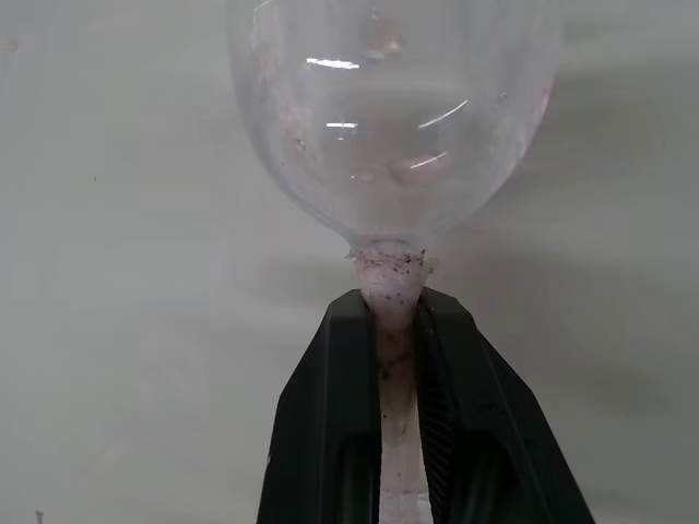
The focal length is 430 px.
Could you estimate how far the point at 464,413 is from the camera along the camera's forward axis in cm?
6.1

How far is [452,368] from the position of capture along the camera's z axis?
0.067 metres

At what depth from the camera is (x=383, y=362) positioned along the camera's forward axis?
85 mm

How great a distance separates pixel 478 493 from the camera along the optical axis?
0.062 meters

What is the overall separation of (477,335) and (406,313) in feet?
0.051

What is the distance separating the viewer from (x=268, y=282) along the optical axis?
0.138 metres

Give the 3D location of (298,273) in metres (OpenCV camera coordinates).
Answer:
(-0.014, 0.003, 0.133)

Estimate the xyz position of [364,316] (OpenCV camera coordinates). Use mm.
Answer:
(4, 10, 78)

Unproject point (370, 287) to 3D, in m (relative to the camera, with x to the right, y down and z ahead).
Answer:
(0.005, 0.005, 0.084)

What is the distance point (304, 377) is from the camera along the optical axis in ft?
0.223

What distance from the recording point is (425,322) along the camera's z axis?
0.255 ft

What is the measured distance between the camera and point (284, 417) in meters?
0.063

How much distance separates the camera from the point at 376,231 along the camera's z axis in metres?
0.088
